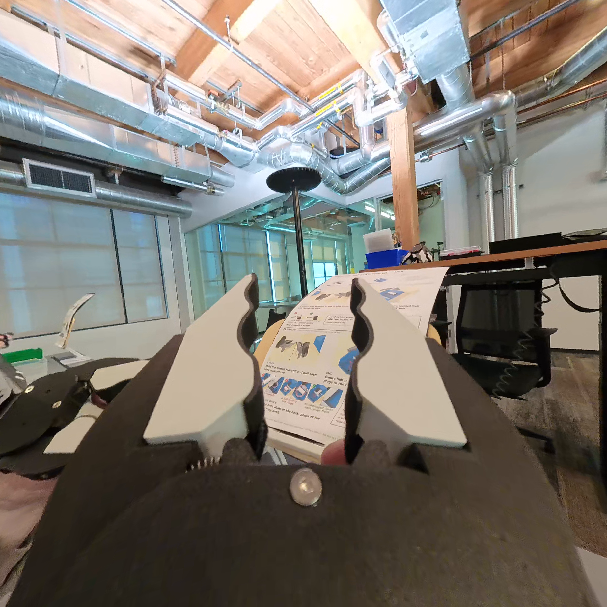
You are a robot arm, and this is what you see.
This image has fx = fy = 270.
Prompt: Where along the depth axis is the point at (435, 85), counting from the camera (m)? A rough figure will do.
Response: approximately 2.9 meters

Prompt: Depth reading at the point at (28, 153) (m)? A rough figure will do.
Response: approximately 3.4 meters

Prompt: Depth-wise, the point at (500, 94) or the point at (593, 91): which comes first?
Response: the point at (500, 94)

Prompt: How far from the camera would you say the point at (583, 86) is (m)? A rough figure will do.
Response: approximately 2.7 meters

Prompt: How far away from the viewer does the point at (552, 81) sit (m)? A rough figure will do.
Response: approximately 2.4 meters

